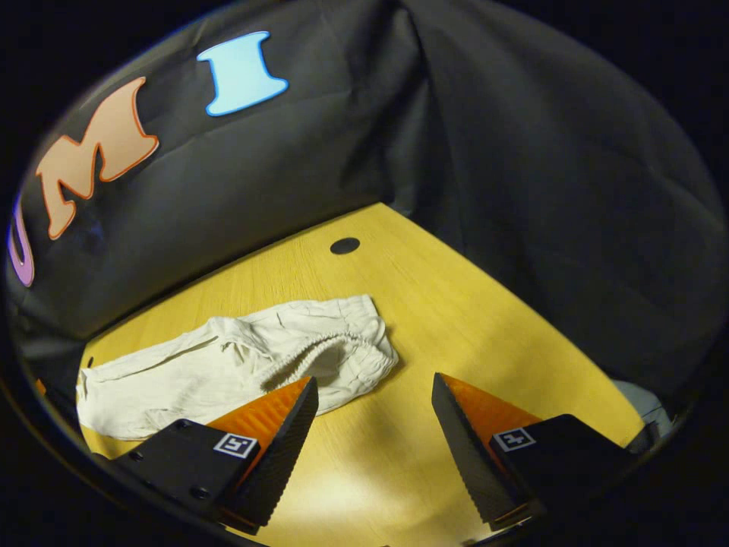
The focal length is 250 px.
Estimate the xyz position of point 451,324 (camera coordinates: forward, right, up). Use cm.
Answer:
(25.2, 9.7, -6.4)

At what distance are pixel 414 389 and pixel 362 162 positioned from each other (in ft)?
1.518

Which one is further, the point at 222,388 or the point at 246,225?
the point at 246,225

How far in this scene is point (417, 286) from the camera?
0.314m

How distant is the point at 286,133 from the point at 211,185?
0.170 meters

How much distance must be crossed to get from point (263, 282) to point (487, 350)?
34.5 cm

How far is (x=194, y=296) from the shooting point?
0.386 metres

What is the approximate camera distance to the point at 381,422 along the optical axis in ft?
0.572

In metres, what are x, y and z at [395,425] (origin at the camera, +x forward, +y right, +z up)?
(0.170, 0.025, -0.148)

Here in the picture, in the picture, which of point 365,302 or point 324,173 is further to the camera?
point 324,173

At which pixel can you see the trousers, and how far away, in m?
[242,365], 0.235 m

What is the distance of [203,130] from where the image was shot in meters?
0.273

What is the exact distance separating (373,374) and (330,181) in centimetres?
40.6

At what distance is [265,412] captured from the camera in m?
0.093

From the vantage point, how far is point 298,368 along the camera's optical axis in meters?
0.198

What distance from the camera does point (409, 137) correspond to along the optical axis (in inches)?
17.76

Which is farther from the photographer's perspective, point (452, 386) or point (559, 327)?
point (559, 327)

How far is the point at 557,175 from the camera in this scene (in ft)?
1.005
